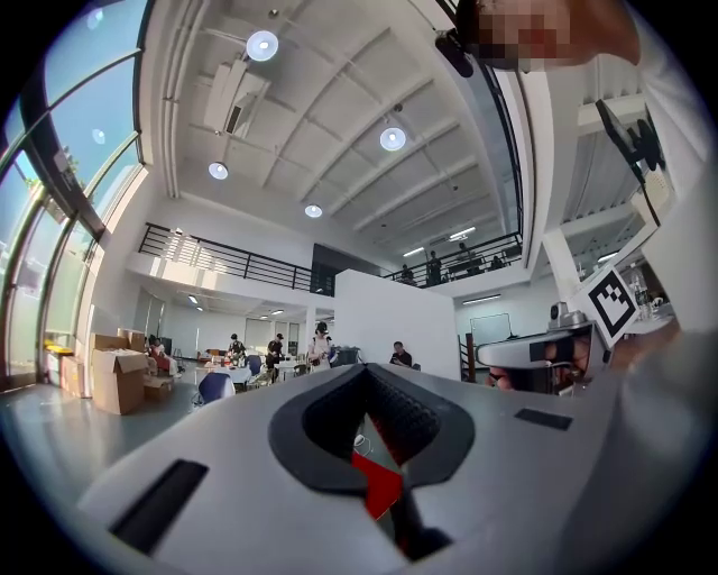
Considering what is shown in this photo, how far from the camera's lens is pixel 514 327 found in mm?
3945

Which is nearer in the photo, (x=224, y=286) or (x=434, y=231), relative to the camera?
(x=224, y=286)

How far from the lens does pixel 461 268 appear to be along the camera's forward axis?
15.438ft

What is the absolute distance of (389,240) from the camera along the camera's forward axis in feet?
27.083

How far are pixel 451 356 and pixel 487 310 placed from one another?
9.149 feet

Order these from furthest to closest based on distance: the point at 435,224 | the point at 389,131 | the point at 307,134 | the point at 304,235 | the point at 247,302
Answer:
the point at 435,224 → the point at 304,235 → the point at 247,302 → the point at 307,134 → the point at 389,131

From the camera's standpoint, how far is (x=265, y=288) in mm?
4393

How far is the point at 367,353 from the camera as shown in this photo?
4381mm

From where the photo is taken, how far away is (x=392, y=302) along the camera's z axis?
4220 mm

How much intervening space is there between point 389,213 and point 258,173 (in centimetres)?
501.6

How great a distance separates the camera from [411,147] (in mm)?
4008

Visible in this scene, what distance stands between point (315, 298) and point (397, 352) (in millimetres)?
3187

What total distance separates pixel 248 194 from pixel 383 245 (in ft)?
20.740

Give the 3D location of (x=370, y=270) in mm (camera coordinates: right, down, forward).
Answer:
(497, -737, 8720)

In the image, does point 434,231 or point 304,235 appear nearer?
point 304,235

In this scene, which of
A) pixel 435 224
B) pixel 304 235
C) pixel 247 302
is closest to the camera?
pixel 247 302

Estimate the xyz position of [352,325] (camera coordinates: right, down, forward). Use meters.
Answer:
(-0.250, 1.226, 4.989)

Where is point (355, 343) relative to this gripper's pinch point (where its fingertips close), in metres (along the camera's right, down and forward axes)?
(-0.185, 1.655, 4.651)

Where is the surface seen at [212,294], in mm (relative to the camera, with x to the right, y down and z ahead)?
(-4138, 294, 3835)

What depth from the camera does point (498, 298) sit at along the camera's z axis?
4432mm

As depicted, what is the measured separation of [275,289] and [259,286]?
45.7 centimetres

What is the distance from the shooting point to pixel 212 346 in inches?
214.93

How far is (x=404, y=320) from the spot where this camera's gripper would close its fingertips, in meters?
3.994

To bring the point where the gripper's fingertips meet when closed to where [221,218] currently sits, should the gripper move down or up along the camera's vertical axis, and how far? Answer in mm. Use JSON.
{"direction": "up", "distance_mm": 1948}

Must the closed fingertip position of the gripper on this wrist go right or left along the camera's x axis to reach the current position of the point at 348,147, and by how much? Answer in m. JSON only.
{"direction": "left", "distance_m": 0.376}

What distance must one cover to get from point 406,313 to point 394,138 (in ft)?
12.393

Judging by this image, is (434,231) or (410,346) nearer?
(410,346)
